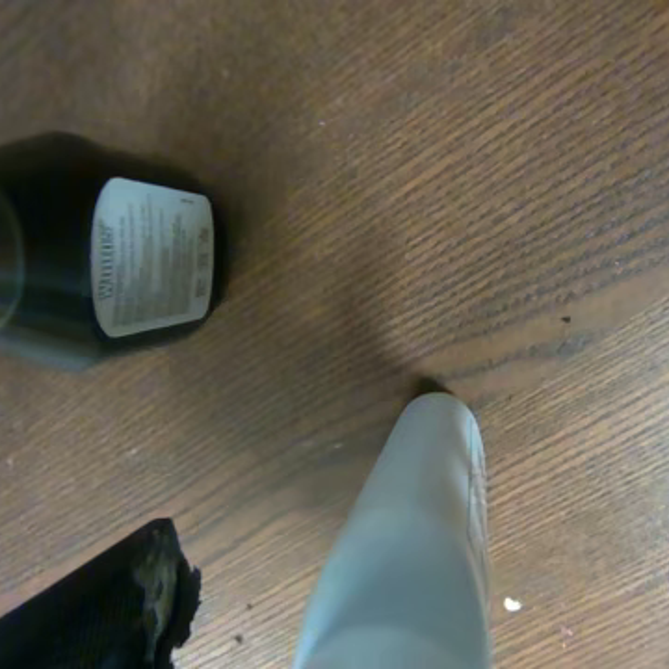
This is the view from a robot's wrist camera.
Seen from the gripper's frame, the fingertips reach the white bottle at (x=396, y=616) by moving 0.0 centimeters left, 0.1 centimeters down and 1.1 centimeters back.
